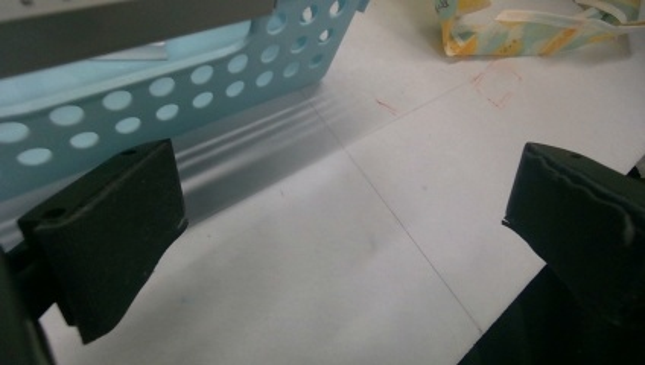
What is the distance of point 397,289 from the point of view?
14.4 cm

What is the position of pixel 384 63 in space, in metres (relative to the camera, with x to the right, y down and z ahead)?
(0.040, -0.075, 0.207)

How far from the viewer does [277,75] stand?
15.2 centimetres

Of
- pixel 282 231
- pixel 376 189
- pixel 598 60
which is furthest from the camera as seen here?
pixel 598 60

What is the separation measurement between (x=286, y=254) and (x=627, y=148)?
25.4 centimetres

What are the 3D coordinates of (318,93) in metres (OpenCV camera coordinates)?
(-0.001, -0.049, 0.181)

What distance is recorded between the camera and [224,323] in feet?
0.40

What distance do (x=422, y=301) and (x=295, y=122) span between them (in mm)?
104

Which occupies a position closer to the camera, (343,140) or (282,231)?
(282,231)

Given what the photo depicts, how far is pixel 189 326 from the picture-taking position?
0.12 metres

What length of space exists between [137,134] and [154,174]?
0.07 m

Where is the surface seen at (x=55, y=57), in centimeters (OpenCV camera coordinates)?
(-5.9, -2.8, 7.2)

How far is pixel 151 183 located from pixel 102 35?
1.41 inches

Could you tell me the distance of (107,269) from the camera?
0.199 ft

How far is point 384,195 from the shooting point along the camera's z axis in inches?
6.42

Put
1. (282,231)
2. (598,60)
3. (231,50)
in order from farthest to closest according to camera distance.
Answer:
(598,60), (282,231), (231,50)

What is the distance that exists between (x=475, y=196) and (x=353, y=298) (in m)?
0.09

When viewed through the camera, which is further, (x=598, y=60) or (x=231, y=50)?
(x=598, y=60)

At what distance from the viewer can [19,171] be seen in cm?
10.9

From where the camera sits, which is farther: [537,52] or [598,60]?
[598,60]

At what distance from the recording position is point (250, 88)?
5.84 inches

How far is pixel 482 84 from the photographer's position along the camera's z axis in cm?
22.2

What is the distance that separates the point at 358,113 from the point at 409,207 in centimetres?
5.9
